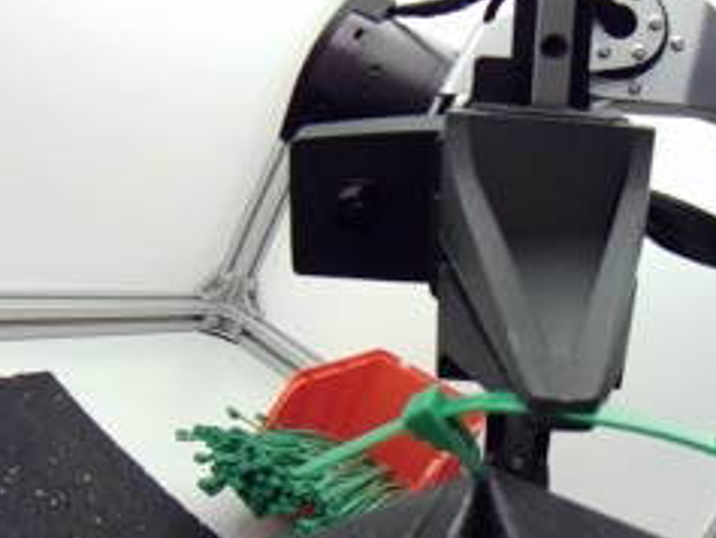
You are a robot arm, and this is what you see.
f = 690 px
Okay, the point at [185, 303] versus the point at [409, 255]: which one's closer to the camera? The nearer one is the point at [409, 255].
Depth check: which is nearer the camera, the point at [345, 294] or the point at [681, 300]? The point at [681, 300] is closest.
For this image, determine the depth of the point at [533, 285]. Measure in mm. Depth: 125 mm.
camera to the point at [693, 131] distance pls
Measure in mm. That's 701 mm.
The point at [693, 131] is how far from the point at [345, 294]? Measure in mm. Best guess: 482 mm.
Checking: how far is the point at [34, 442] from my camera right now? Measure in mm. Roughly 491 mm from the viewpoint.
If you measured straight from the point at [409, 255] to the point at [34, 442] with a ruler, what would you get? Measure in mm. Just about 422 mm.
